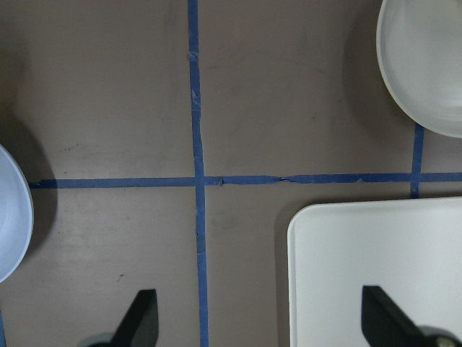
Depth reading at the plate at (419, 32) in inches? Use a full sentence.
Looking through the camera, the plate at (419, 32) is about 13.2 inches away.
Should the end effector go left or right so it's aligned with the plate at (419, 32)? Use a full sentence.
For alignment with the plate at (419, 32), the direction of travel is right.
What vertical offset, in the gripper frame, lies between the plate at (419, 32) and the gripper's approach axis in inches? Use a full sentence.
In the eye-in-hand camera, the up/down gap between the gripper's aim and the plate at (419, 32) is 7.3 inches up.
